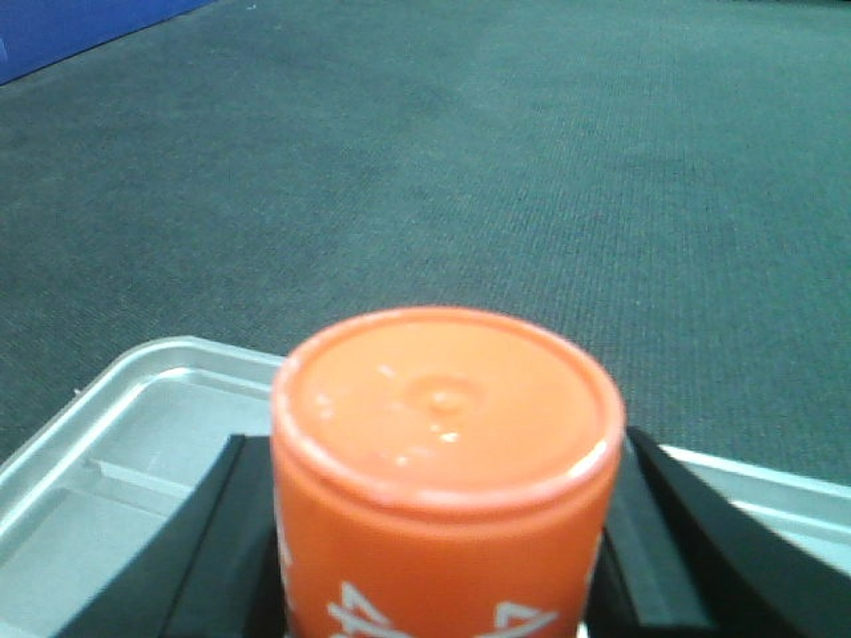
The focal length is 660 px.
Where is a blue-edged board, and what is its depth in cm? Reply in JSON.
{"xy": [43, 32], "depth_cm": 44.3}
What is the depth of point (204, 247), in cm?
26.7
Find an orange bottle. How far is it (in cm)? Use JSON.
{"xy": [447, 437], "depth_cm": 7.7}
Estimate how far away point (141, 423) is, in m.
0.19
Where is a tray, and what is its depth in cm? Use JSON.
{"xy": [89, 491], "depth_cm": 16.8}
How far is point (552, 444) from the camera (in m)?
0.08
